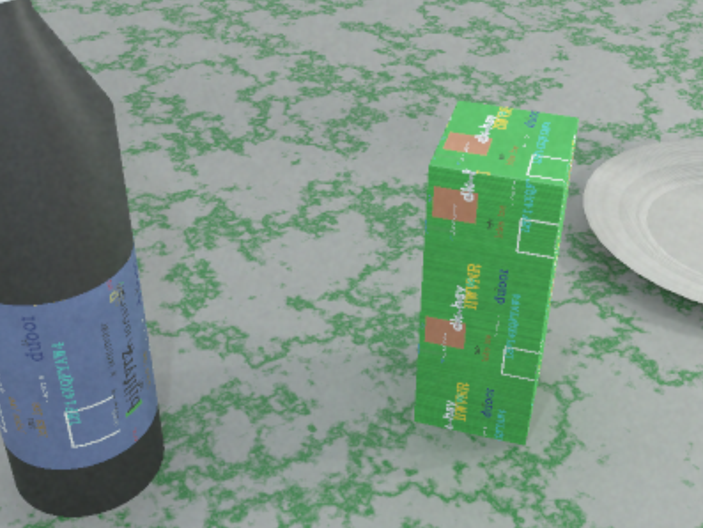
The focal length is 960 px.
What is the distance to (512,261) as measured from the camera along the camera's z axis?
0.522 meters

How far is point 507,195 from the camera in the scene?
19.62 inches

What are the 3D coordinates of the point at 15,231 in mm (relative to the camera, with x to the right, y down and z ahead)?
(-152, -15, 440)

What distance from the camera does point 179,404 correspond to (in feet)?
2.064

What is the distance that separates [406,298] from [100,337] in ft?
0.918

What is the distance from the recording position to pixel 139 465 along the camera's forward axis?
0.561 m

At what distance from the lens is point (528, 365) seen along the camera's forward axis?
56.1cm

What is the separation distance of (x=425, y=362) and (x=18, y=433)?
0.764 feet

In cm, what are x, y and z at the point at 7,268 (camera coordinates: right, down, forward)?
(-16.0, 0.2, 45.2)

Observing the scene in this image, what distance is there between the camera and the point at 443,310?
1.825 ft

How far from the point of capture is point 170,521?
556mm

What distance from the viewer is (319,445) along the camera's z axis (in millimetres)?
601

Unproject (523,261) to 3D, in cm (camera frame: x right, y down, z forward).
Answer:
(9.4, -0.1, 51.9)

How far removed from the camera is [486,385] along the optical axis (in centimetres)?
58.0
